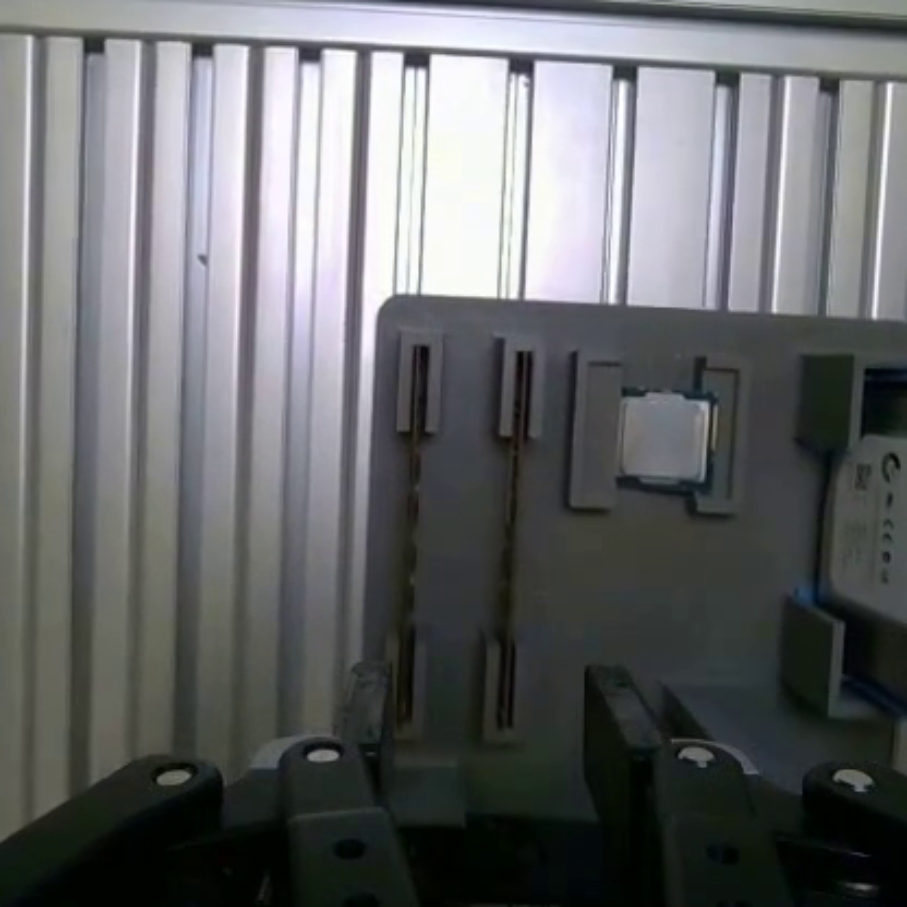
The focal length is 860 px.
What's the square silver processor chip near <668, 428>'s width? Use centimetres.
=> About 3.2 cm
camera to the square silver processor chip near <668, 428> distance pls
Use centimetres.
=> About 31.4 cm
